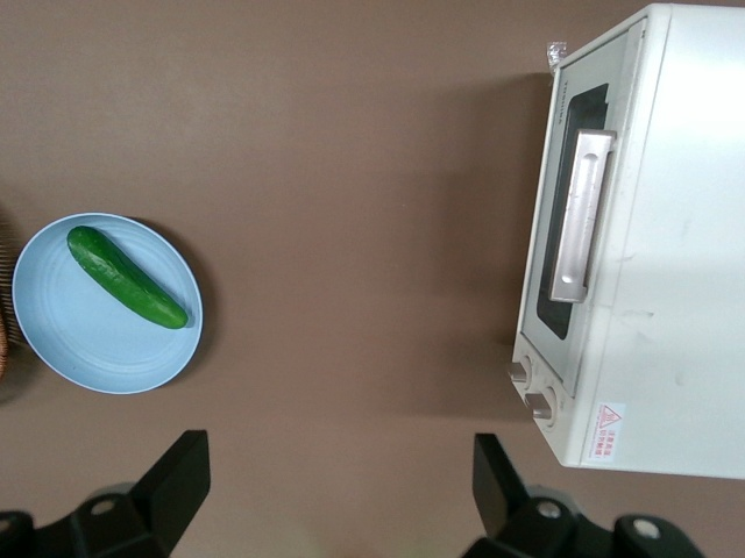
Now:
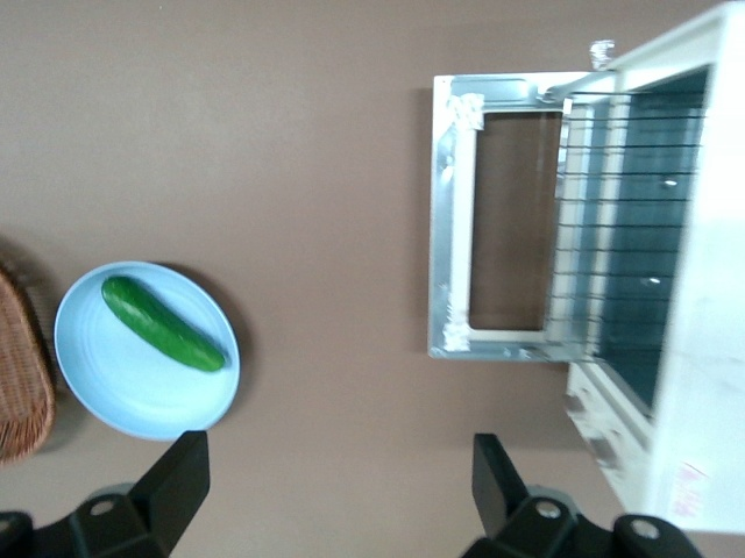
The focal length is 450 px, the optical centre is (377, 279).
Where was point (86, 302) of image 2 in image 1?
[50, 252]
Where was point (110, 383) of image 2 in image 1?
[68, 335]
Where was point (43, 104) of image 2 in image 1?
[18, 47]
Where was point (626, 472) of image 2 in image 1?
[556, 420]
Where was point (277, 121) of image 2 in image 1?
[257, 88]
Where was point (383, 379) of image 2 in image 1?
[342, 344]
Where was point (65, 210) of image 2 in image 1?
[34, 158]
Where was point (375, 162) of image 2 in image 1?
[347, 134]
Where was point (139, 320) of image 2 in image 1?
[104, 272]
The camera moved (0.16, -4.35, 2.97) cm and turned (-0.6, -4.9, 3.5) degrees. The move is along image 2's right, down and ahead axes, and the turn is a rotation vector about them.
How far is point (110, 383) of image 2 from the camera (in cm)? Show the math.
In image 1: (68, 335)
Lens distortion: small
Without the rotation = (68, 335) rotated by (0.6, 4.9, -3.5) degrees = (126, 344)
Disparity in y = 344 − 383 = -39 px
Pixels from centre = 344 − 279 = 65 px
Depth = (focal length × move down − pixels from centre × move ahead) ÷ disparity = (450 × (-4.35) − 65 × 2.97) ÷ (-39) = (-1957.5 − 193.05) ÷ (-39) = -2150.55 ÷ (-39) = 55.1 cm
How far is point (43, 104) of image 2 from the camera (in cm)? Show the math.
In image 1: (18, 47)
Lens distortion: small
Without the rotation = (18, 47) rotated by (0.6, 4.9, -3.5) degrees = (63, 76)
Disparity in y = 76 − 104 = -28 px
Pixels from centre = 76 − 279 = -203 px
Depth = (focal length × move down − pixels from centre × move ahead) ÷ disparity = (450 × (-4.35) − (-203) × 2.97) ÷ (-28) = (-1957.5 − (-602.91)) ÷ (-28) = -1354.59 ÷ (-28) = 48.4 cm
